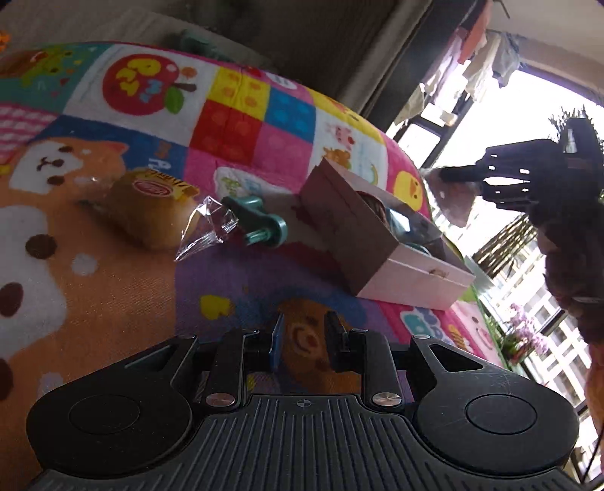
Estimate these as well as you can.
How far into the scene is point 333,191, counting from the camera? (Unit: inches) No need to be exact. -> 14 inches
Which of these two is further from the camera: point 305,13, point 319,108? -> Point 305,13
quick check: point 427,440 or point 292,282 closer to cam? -> Point 427,440
how far is it point 333,191 to point 305,13
(Unit: inches) No need to be exact. -> 47 inches
Which one is less deep in the scene, point 236,27 or point 83,173? -> Point 83,173
